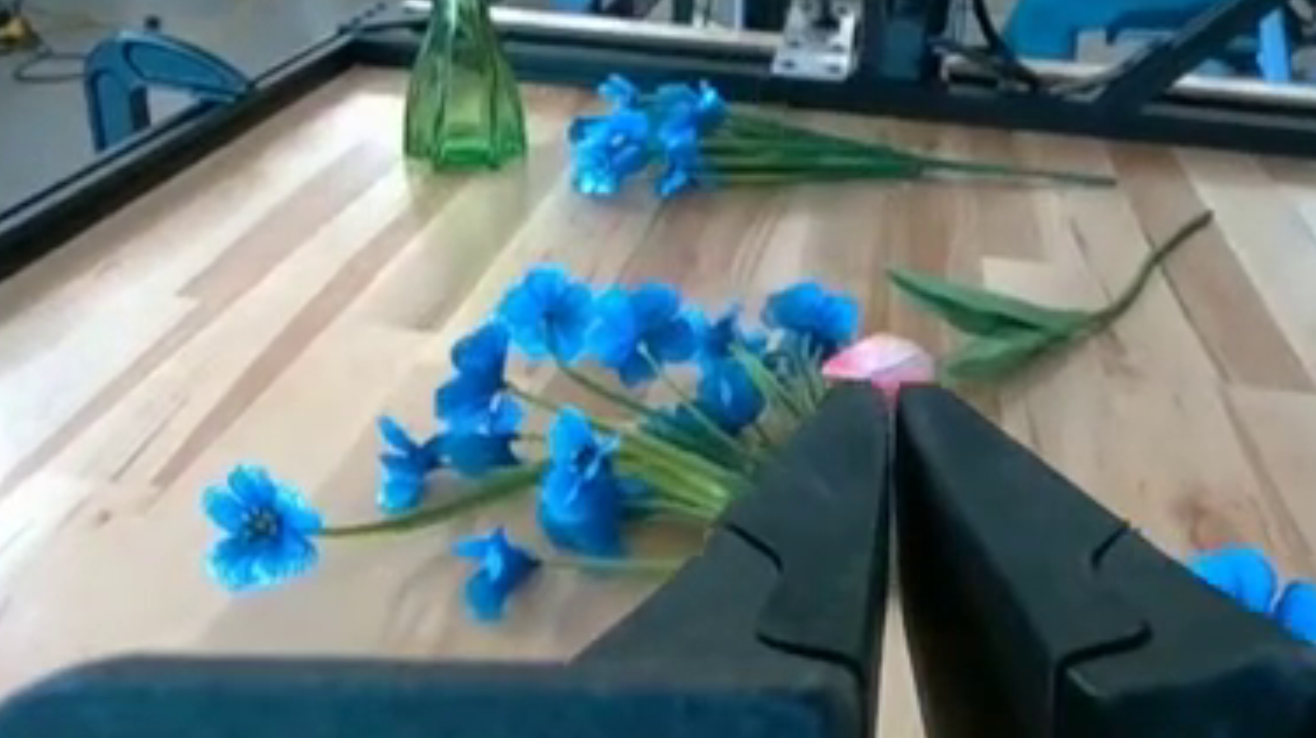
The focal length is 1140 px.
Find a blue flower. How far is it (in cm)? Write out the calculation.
Location: (271, 526)
Opposite edges: (257, 471), (270, 583)
Span in pixels = √((270 - 257)² + (583 - 471)²) = 113 px
Actual span ≈ 2.9 cm
Distance from the camera = focal length · actual span / span in pixels = 1140 · 2.9 / 113 = 29.3 cm
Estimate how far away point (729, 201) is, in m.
0.599
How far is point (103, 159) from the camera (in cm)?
56.1
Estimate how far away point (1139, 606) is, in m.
0.064
